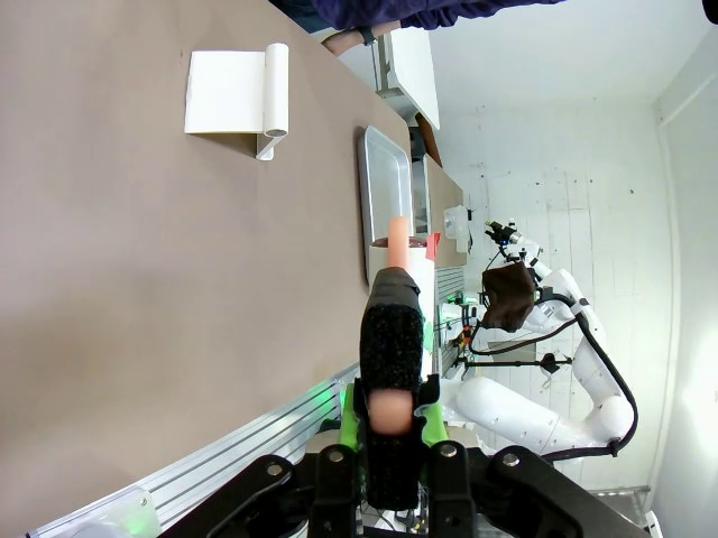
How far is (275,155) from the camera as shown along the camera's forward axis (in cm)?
54.0

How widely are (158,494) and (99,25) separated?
576 mm

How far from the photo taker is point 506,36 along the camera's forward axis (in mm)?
2333

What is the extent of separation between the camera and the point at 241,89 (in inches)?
15.71

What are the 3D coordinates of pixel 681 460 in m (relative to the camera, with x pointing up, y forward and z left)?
(-1.633, 2.469, -2.834)

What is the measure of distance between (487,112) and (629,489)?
4042mm

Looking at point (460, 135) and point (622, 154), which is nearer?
point (622, 154)

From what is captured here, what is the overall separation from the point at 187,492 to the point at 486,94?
11.801ft

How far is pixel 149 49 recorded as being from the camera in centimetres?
32.9

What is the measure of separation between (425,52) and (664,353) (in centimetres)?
331.8

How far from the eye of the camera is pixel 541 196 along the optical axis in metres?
3.363

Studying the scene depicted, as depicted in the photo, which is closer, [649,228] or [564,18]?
[564,18]

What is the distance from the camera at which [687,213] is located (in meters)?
2.561

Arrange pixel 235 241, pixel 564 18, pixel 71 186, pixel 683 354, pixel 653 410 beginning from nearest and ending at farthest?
1. pixel 71 186
2. pixel 235 241
3. pixel 564 18
4. pixel 683 354
5. pixel 653 410

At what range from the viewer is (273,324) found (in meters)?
0.526

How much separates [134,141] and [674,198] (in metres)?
3.887

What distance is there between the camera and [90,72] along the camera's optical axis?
0.882 feet

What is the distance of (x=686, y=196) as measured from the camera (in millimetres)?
2550

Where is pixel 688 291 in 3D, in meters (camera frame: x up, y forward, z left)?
(-0.148, 2.639, -2.796)

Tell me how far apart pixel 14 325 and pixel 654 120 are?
13.675 ft

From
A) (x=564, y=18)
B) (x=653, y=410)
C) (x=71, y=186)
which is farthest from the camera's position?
(x=653, y=410)

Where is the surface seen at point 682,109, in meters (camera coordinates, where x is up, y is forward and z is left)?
(1.333, 2.316, -2.606)
